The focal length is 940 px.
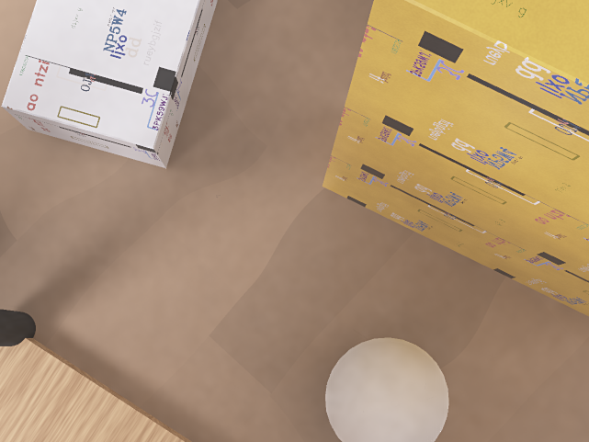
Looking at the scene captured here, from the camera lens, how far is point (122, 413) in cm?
52.2

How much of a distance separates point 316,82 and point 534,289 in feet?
0.587

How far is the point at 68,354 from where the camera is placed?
21.34 inches

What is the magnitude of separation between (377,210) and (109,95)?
6.52 inches

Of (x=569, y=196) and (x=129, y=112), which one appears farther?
(x=129, y=112)

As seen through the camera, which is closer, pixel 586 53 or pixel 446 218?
pixel 586 53

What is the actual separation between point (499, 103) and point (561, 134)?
0.021 metres

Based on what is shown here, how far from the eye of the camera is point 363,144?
16.33 inches

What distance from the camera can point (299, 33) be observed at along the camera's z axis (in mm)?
570

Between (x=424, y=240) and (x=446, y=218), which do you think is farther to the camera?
(x=424, y=240)

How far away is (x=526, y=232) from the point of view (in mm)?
427

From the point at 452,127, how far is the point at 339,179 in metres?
0.186

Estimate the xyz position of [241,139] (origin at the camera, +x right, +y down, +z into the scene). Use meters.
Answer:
(-0.032, -0.049, 0.561)

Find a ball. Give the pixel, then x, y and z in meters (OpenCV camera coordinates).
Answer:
(387, 397), at (0.047, 0.090, 0.476)

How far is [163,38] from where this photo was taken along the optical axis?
510 millimetres

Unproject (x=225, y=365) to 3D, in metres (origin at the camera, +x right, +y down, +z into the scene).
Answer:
(-0.040, 0.083, 0.543)

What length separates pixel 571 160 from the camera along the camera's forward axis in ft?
1.000

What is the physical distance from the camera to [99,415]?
522 millimetres
